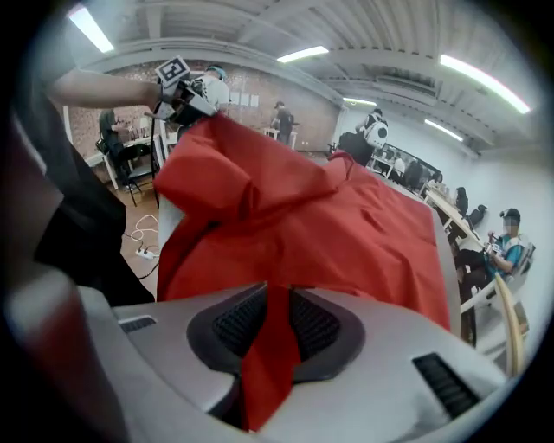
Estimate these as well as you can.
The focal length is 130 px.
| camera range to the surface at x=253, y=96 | 2.63 metres. |
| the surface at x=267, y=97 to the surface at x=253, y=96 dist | 0.46 metres. |
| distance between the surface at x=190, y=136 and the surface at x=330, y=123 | 6.53 metres. |
